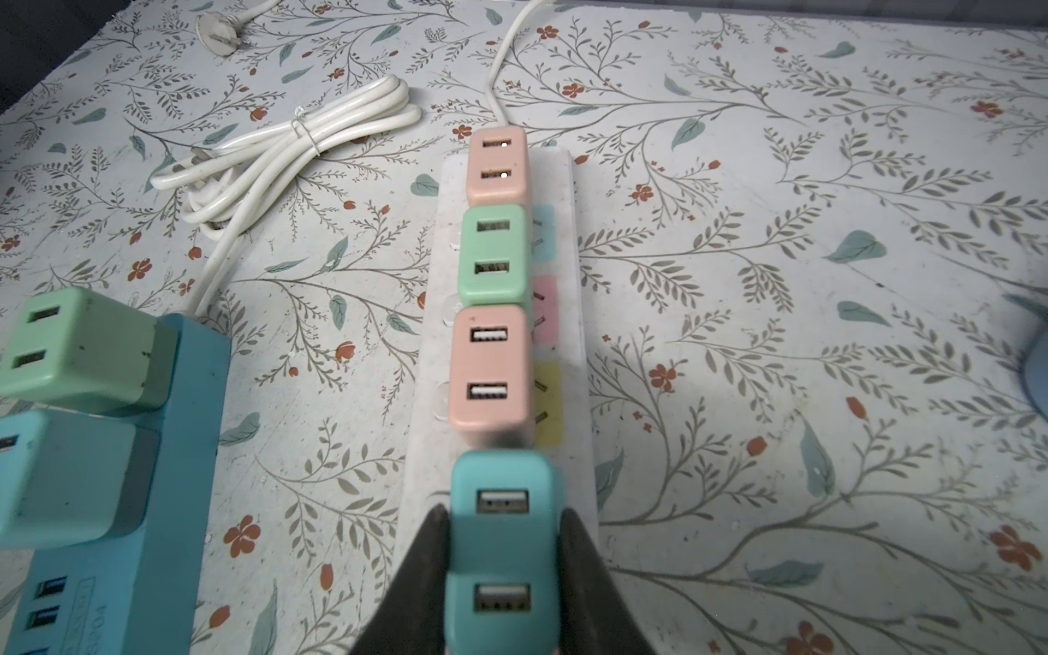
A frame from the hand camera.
[request] Which direction, as seen by the camera, would carry the teal plug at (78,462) away from the white power strip rather than toward it: right or left?
[reply] left
[request] Suppose the teal plug gets nudged to the right in the picture; would it end up more centred?
[reply] yes
